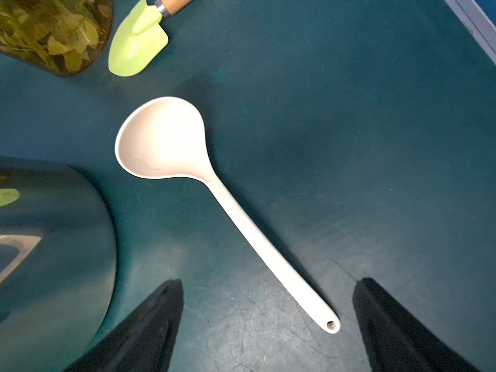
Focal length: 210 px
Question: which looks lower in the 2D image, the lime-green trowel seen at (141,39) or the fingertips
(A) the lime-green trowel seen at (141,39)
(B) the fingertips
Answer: (B)

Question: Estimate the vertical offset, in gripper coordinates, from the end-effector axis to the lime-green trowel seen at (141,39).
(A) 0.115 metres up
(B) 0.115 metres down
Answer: (A)

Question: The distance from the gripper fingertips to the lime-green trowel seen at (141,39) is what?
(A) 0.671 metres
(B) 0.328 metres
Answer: (B)

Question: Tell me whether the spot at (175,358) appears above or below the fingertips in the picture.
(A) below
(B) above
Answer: (A)

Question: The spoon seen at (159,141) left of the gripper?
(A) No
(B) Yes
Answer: (B)

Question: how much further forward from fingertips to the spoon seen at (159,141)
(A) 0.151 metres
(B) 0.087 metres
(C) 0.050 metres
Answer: (A)

